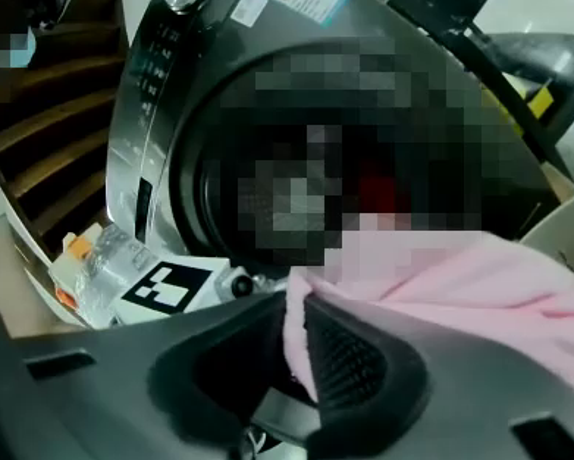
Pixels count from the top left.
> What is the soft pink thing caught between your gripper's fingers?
It is a piece of pink cloth.
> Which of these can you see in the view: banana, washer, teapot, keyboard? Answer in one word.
Washer
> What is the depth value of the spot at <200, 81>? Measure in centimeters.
23 centimetres
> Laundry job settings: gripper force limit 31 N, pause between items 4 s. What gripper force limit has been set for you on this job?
The gripper force limit is 31 N.
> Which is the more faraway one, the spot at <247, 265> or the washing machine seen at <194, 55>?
the spot at <247, 265>
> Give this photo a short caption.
Gripper holding cloth by a washer
